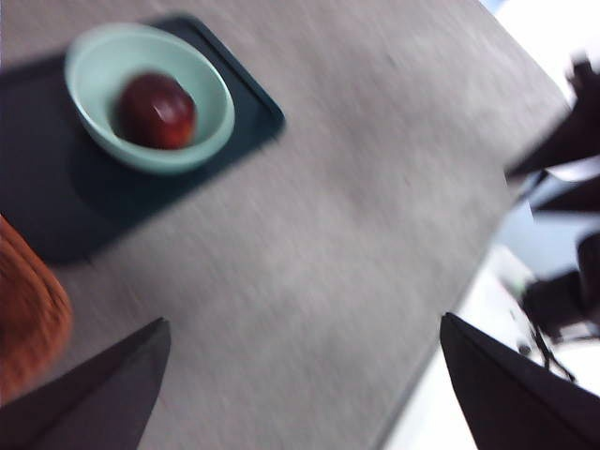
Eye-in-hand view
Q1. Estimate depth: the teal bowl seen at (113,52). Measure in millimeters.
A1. Approx. 350 millimetres

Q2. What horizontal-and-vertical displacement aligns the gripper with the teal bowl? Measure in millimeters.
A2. Left 159 millimetres, up 81 millimetres

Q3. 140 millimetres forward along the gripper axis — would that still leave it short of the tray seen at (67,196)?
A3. Yes

